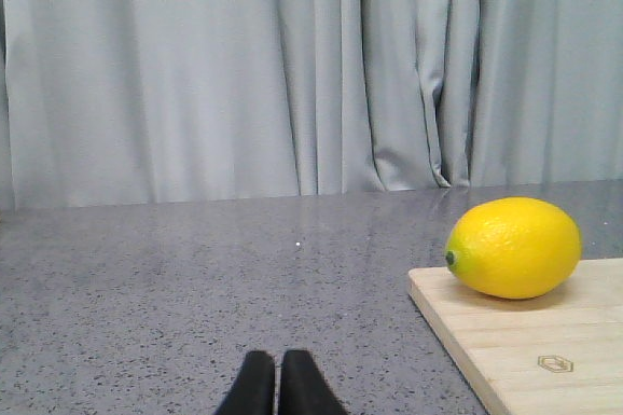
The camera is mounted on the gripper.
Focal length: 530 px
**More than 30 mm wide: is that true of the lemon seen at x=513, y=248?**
yes

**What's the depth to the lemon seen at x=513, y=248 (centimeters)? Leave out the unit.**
31.4

